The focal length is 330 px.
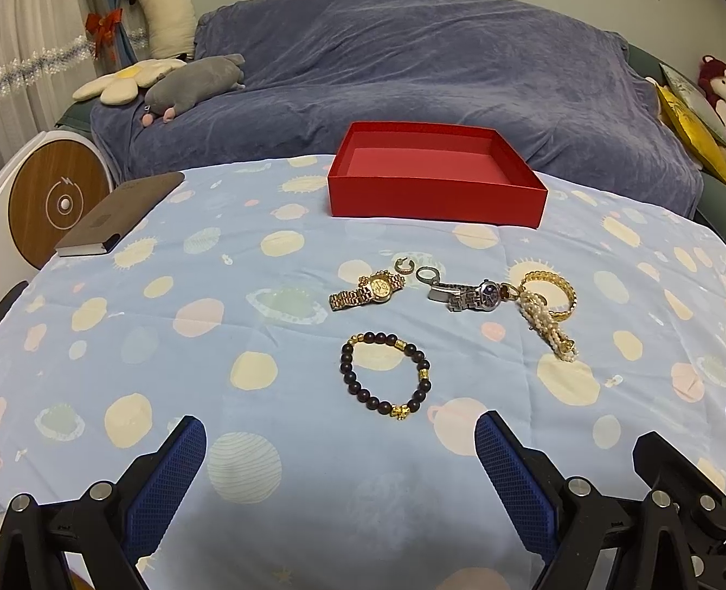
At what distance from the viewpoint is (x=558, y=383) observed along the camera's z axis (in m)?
0.206

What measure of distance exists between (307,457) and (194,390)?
0.316 feet

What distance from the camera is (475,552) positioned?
132mm

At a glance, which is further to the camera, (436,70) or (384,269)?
(436,70)

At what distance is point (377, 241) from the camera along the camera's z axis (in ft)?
1.080

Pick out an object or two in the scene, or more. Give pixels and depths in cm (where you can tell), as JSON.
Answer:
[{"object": "empty red box", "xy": [436, 200], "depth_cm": 34.2}, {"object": "silver watch", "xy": [474, 295], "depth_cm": 25.7}, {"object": "dark beaded bracelet", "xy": [385, 376]}, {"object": "gold bangle", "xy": [558, 289]}, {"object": "planet-print blue cloth", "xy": [244, 395], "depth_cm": 20.7}, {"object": "pearl bracelet", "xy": [550, 333]}]

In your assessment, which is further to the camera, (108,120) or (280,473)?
(108,120)

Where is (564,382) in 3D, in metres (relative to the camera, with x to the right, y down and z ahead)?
(0.147, 0.059, 0.206)

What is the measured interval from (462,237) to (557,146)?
0.746 meters

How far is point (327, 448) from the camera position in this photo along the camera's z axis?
7.12 inches

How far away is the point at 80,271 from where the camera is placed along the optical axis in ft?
1.068

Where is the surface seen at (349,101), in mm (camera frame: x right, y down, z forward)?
(-29, -554, 847)

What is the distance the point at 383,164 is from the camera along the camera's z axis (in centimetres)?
47.8

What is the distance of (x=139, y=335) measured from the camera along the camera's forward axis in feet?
0.809

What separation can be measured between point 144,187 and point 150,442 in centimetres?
45.7

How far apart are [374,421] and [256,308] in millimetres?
136

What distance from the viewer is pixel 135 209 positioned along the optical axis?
0.402m
